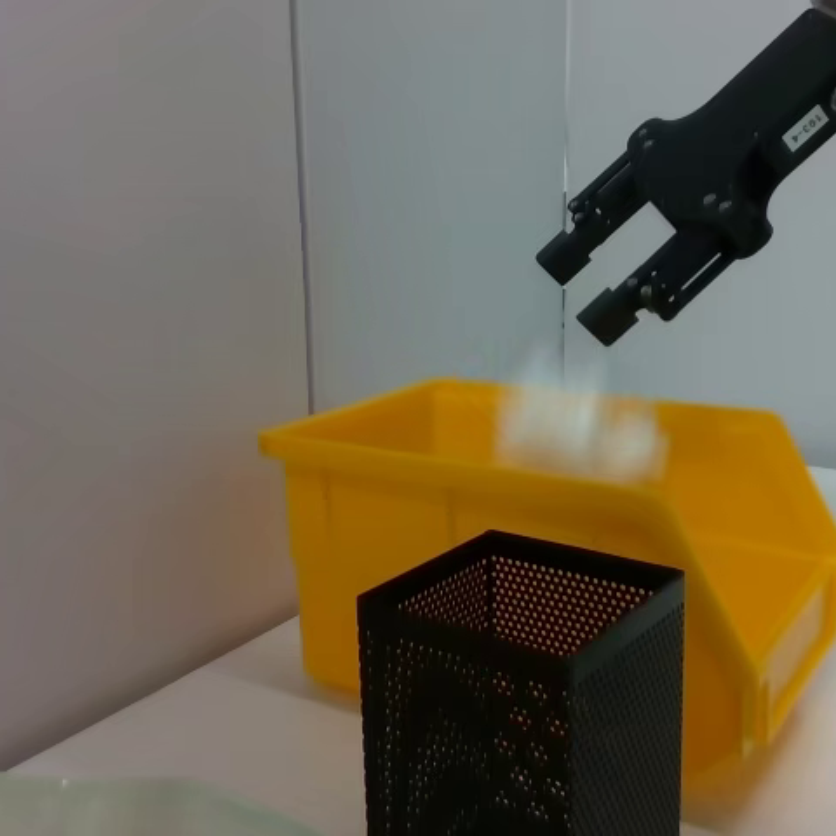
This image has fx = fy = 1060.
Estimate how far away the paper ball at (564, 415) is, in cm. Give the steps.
Real size ≈ 7.9 cm
Edges: (501, 406), (660, 430)
Size in pixels = sqrt((660 - 501)^2 + (430 - 406)^2) = 161 px
Depth = focal length * real size / size in pixels = 1060 * 7.9 / 161 = 52.0 cm
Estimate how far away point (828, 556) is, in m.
0.453
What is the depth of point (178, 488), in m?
0.478
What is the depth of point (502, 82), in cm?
72.6
